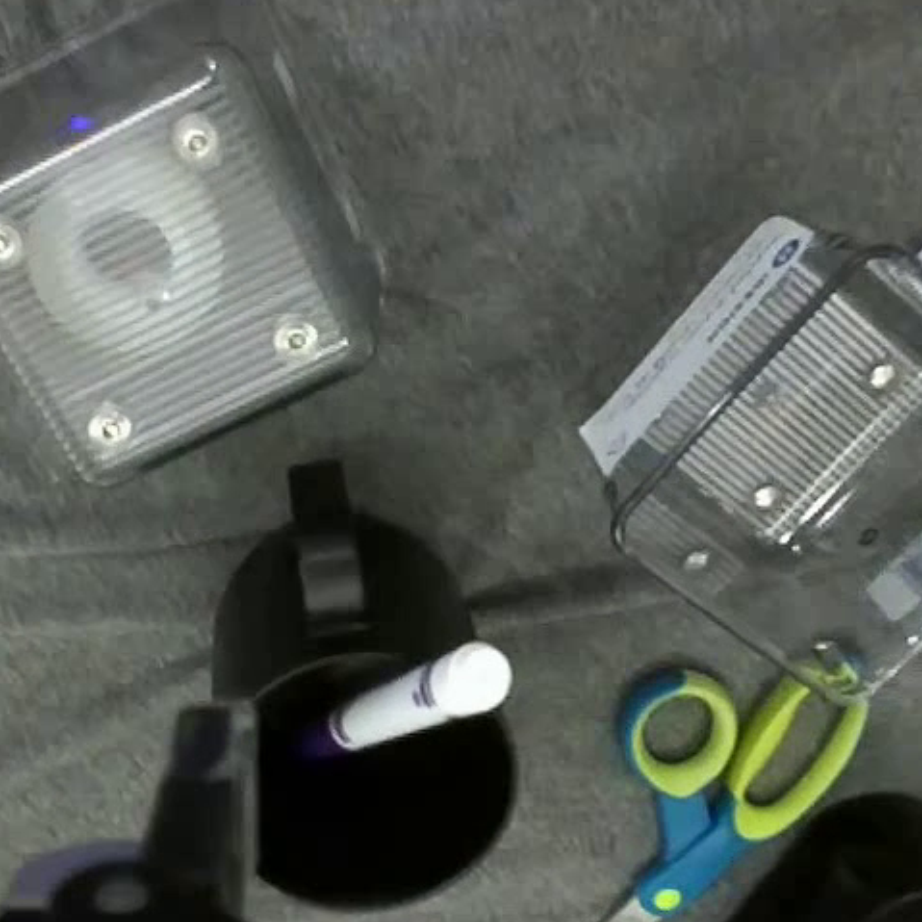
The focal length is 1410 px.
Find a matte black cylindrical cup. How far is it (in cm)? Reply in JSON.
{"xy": [341, 613], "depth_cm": 37.7}
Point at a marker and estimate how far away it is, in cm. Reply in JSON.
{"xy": [451, 690], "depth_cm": 34.2}
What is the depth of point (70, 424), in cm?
35.3
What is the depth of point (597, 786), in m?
0.52
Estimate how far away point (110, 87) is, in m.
0.33
